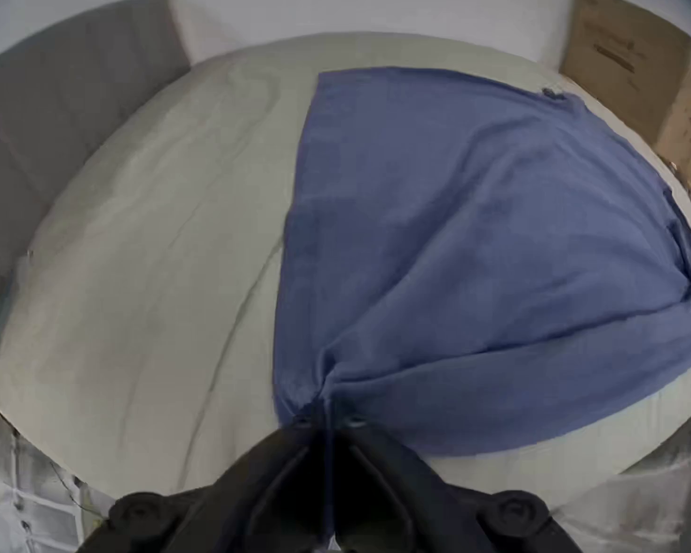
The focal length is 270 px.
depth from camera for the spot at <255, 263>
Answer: Somewhere near 16.4 cm.
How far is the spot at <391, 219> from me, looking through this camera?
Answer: Maybe 17.6 cm.
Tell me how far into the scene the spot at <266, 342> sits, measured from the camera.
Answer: Close to 14.2 cm.
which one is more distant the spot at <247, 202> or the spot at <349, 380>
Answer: The spot at <247, 202>, by depth.
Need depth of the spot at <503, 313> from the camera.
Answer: Maybe 14.6 cm.
